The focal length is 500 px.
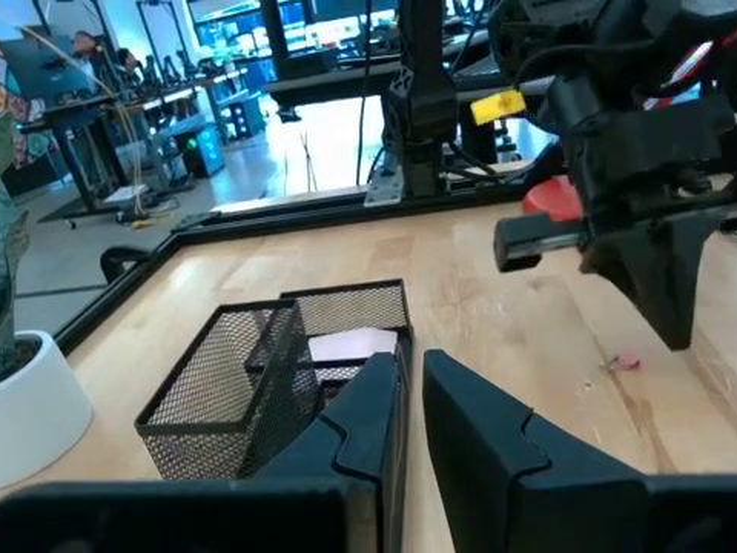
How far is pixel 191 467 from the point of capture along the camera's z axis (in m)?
0.213

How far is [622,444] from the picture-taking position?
27.7cm

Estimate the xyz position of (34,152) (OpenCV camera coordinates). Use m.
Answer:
(-3.170, -1.173, 4.615)

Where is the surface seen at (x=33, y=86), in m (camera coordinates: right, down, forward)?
(-2.440, -1.379, 3.537)

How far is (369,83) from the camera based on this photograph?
109.4cm

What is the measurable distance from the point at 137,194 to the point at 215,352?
3956 millimetres

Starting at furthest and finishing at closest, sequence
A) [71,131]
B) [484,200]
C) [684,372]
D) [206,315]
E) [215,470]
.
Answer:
1. [71,131]
2. [484,200]
3. [206,315]
4. [684,372]
5. [215,470]

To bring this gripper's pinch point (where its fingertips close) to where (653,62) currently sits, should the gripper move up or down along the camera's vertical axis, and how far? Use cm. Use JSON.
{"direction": "up", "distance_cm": 15.0}

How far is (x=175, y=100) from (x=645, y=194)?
15.563 feet

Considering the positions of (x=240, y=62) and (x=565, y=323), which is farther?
(x=240, y=62)

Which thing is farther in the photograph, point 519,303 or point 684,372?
point 519,303

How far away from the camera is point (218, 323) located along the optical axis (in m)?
0.287

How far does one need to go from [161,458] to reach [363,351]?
0.181m

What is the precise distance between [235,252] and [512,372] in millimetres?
423

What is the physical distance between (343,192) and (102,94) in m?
3.884

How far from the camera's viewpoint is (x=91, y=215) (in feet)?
13.063

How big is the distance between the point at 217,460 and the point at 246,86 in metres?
5.091

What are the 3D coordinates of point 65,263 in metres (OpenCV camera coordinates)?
(-2.088, -0.090, 3.354)

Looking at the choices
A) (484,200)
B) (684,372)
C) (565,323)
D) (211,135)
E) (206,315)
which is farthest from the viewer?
(211,135)

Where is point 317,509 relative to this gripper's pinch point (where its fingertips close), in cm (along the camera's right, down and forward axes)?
(-1.1, -0.4, -7.5)

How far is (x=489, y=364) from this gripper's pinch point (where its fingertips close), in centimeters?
26.6

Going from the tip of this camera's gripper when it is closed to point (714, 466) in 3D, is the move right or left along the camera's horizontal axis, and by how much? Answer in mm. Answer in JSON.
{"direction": "right", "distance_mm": 169}

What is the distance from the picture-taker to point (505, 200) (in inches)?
24.79

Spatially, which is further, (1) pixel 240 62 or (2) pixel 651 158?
(1) pixel 240 62

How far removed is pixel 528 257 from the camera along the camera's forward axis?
34.1 centimetres

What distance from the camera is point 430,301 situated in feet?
1.484

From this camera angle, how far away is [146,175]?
418.5 centimetres
